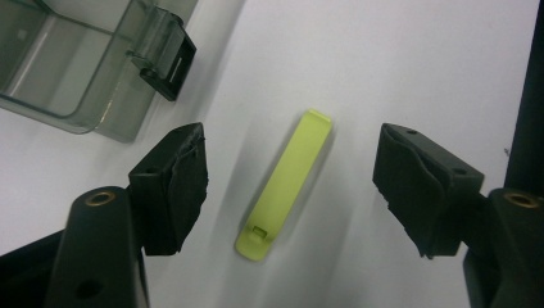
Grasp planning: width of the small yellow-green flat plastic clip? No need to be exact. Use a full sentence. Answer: Edge to edge, the small yellow-green flat plastic clip spans 14mm.
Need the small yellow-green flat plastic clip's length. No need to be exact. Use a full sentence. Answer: In real life, the small yellow-green flat plastic clip is about 67mm long.
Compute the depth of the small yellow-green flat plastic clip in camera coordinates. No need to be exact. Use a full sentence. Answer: From the look of it, the small yellow-green flat plastic clip is 115mm from the camera.
